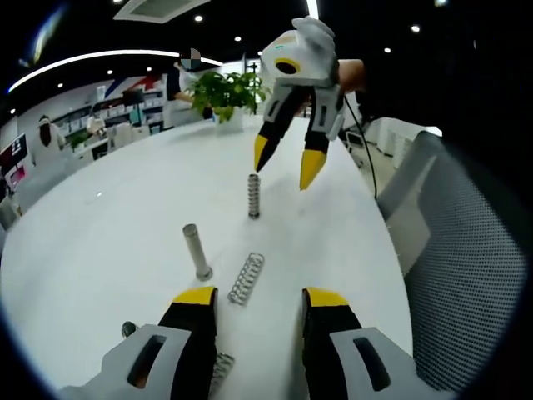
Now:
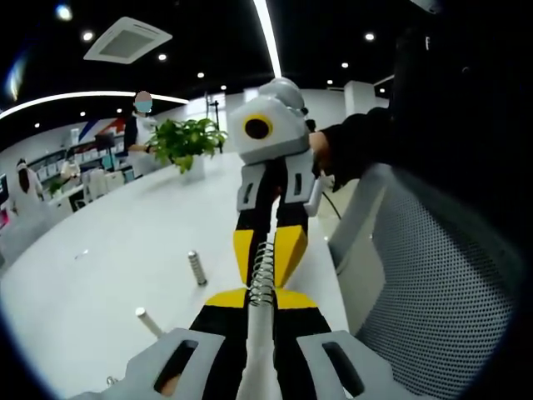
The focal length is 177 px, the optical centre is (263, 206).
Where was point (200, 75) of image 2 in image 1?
[237, 39]
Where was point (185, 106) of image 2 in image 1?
[220, 68]
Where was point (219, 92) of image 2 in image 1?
[256, 57]
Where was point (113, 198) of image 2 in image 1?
[142, 144]
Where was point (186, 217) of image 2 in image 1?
[228, 158]
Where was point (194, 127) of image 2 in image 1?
[238, 79]
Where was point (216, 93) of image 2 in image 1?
[253, 58]
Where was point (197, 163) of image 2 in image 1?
[236, 117]
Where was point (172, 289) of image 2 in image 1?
[217, 219]
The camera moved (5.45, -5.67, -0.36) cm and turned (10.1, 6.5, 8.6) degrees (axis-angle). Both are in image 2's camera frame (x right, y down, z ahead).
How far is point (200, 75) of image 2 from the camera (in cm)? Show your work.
Same point in image 1: (237, 39)
Lens distortion: too large to triangulate
Estimated depth ≈ 346.7 cm
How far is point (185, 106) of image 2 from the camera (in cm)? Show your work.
Same point in image 1: (220, 68)
Lens distortion: too large to triangulate
Estimated depth ≈ 458.4 cm
